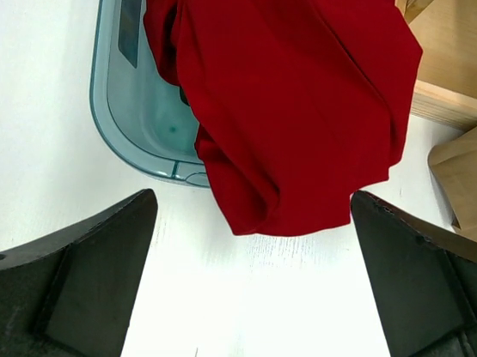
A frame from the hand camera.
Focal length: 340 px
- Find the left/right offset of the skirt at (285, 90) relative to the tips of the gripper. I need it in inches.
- 0.9 in to the right, approximately.
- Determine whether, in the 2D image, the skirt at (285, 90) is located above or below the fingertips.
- The skirt at (285, 90) appears above the fingertips in the 2D image.
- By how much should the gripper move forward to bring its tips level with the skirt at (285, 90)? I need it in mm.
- 147 mm or so.
